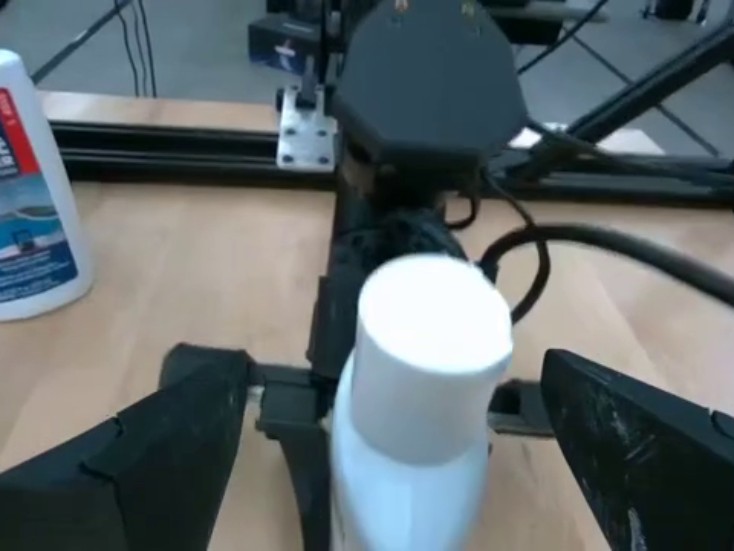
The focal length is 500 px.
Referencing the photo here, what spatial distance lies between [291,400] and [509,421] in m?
0.10

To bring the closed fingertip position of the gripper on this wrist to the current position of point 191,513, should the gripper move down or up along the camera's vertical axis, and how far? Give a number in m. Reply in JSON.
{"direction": "down", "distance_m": 0.018}

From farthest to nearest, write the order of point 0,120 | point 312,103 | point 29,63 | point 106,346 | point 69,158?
point 29,63
point 312,103
point 69,158
point 106,346
point 0,120

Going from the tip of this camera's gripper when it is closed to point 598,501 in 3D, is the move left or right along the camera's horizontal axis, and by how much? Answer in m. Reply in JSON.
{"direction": "right", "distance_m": 0.036}

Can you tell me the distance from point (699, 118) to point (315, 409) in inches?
136.30

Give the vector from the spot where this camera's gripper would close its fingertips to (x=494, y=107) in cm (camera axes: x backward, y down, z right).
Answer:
(-5.6, -7.6, 3.7)

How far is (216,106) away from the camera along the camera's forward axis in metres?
0.55

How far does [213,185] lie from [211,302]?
0.475 ft

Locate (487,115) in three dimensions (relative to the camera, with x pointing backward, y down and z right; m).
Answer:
(-0.165, -0.052, 0.039)

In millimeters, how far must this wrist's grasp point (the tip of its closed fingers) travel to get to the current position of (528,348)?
239

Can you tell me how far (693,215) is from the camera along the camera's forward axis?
0.48 m

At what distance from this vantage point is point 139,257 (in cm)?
34.8

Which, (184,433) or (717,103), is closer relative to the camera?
(184,433)

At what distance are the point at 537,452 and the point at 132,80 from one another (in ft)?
9.65

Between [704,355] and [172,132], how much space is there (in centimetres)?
46.1

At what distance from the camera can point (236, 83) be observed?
2742 millimetres

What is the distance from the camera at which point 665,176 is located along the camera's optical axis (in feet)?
1.60

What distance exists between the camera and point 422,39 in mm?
175

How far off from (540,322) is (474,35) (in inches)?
8.64

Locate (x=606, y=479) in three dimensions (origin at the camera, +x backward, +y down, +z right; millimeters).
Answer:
(-86, 35, 41)

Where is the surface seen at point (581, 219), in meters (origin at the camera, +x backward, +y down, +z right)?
(-0.450, -0.050, 0.191)

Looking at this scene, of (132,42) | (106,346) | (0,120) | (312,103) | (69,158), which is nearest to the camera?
(0,120)

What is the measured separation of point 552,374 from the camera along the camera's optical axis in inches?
4.10

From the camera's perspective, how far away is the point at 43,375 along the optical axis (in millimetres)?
267

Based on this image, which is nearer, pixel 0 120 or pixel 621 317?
pixel 0 120

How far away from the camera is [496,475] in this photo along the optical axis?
255 mm

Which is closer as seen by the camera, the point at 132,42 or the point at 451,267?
the point at 451,267
